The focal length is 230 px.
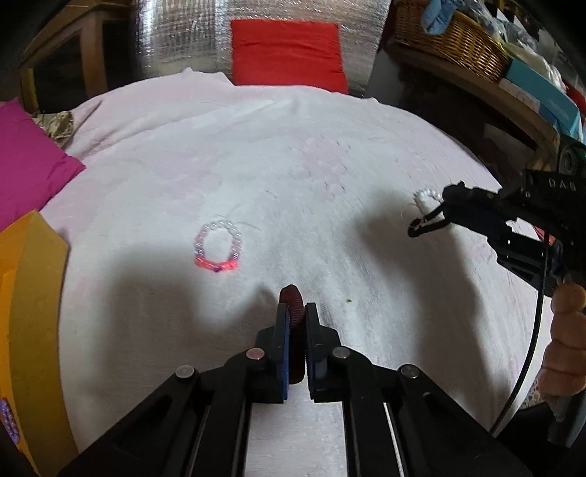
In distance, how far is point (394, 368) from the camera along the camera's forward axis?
0.430 ft

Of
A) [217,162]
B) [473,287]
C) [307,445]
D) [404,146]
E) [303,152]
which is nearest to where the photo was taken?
[307,445]

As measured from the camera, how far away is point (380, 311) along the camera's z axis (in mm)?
156

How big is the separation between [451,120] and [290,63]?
2.416ft

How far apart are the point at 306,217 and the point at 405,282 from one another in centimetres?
10.7

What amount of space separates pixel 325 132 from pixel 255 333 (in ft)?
1.01

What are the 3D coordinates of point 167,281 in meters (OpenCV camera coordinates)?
(-0.097, 0.023, 0.155)

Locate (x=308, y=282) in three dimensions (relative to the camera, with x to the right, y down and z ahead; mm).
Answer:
(12, 23, 168)

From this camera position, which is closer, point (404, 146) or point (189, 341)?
point (189, 341)

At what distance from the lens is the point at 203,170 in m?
0.23

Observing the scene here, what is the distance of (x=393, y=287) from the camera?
6.66 inches

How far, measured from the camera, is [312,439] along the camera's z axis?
10.4 cm

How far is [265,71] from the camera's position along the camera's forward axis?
52.0cm

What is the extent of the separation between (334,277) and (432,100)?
1.18 m

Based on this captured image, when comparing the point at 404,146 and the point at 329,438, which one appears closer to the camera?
the point at 329,438

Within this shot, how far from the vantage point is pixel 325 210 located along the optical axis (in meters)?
0.21

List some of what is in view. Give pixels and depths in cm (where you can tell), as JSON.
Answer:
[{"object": "blanket", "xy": [330, 154], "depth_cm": 27.2}, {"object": "dark red bangle", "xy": [295, 330]}]

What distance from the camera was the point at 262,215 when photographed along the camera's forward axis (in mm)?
205
